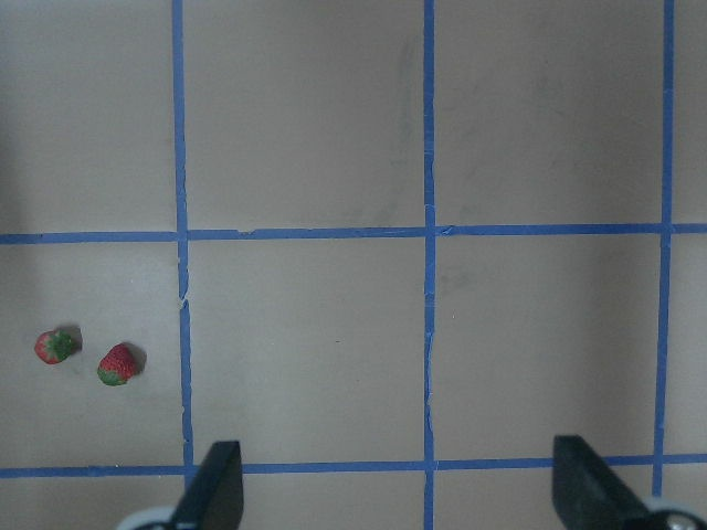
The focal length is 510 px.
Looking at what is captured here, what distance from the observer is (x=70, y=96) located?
49.2 centimetres

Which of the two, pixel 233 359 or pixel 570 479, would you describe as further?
pixel 233 359

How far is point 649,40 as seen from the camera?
19.61 inches

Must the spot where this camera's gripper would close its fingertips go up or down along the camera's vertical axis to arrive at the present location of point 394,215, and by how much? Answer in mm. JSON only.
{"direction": "up", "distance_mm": 108}

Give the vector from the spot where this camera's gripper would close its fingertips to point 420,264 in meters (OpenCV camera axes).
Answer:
(0.053, -0.060, 0.349)

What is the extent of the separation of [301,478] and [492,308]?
260mm

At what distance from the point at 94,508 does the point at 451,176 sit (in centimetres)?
49.3

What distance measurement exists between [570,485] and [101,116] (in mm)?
511

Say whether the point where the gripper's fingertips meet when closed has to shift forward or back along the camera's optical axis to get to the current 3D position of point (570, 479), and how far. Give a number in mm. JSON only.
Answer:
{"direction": "back", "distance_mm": 27}

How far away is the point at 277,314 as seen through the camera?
51.0 centimetres

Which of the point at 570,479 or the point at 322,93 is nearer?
the point at 570,479

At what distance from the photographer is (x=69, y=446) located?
51.6cm

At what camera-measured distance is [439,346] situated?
20.31 inches

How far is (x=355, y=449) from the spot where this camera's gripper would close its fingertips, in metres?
0.384

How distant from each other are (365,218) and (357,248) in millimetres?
31

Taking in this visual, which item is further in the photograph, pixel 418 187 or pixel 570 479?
pixel 418 187

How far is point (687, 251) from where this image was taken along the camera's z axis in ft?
1.686

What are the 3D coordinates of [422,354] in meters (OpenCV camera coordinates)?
(0.068, 0.089, 0.516)

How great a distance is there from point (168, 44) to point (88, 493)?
0.454 meters

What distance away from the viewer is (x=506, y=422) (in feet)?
1.715

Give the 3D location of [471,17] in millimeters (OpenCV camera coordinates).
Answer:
(112, -241, 493)

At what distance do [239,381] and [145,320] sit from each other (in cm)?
11.1

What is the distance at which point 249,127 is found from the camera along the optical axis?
1.630ft

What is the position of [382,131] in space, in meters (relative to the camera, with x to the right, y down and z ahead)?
(0.027, -0.131, 0.500)

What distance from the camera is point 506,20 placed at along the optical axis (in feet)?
1.622
